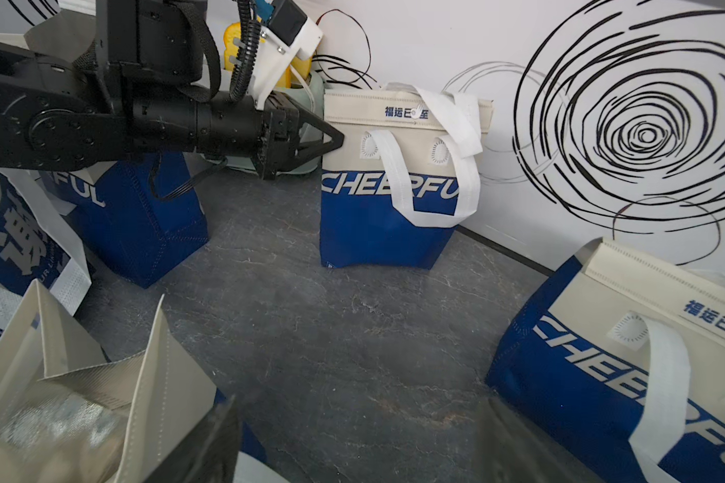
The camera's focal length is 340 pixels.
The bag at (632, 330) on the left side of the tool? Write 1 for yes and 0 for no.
0
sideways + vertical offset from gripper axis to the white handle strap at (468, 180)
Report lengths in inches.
right by 5.3 in, down by 2.5 in
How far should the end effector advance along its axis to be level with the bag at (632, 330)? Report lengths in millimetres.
about 154 mm
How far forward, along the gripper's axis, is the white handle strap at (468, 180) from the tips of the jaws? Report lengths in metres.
about 0.343 m
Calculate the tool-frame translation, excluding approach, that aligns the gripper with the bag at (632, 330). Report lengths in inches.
right by 8.8 in, down by 4.5 in
